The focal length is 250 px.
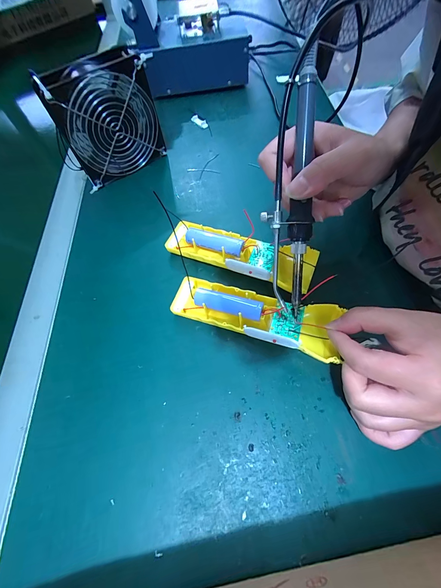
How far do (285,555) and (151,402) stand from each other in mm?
147

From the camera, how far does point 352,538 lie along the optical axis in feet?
0.583

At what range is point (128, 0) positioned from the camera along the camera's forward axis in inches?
13.94

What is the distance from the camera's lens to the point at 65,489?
203 mm

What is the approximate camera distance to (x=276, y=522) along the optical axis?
185 mm

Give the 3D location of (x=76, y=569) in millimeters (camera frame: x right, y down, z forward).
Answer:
(-103, 197, 181)

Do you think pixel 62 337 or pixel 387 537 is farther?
pixel 62 337

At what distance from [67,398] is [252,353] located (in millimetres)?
179

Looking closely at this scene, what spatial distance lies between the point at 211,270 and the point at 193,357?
0.327 ft

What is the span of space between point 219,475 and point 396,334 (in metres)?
0.176

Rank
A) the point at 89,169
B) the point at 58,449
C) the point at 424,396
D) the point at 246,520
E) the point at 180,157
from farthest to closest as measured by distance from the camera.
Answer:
the point at 180,157, the point at 89,169, the point at 58,449, the point at 246,520, the point at 424,396

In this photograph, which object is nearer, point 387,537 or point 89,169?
point 387,537

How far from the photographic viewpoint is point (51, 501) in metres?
0.201

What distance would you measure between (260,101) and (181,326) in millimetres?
418

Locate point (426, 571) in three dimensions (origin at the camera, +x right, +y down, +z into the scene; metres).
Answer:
(0.110, 0.148, 0.135)

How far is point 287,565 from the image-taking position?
17.4 centimetres

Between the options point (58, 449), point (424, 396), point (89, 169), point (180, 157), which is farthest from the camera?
point (180, 157)

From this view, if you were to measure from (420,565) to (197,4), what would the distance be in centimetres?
67.9

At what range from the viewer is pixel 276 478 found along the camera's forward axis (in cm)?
19.8

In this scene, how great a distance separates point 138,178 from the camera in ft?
1.231

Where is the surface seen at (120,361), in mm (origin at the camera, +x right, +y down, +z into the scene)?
(-98, 67, 250)

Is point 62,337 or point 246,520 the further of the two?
point 62,337

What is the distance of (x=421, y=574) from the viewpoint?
0.133 m
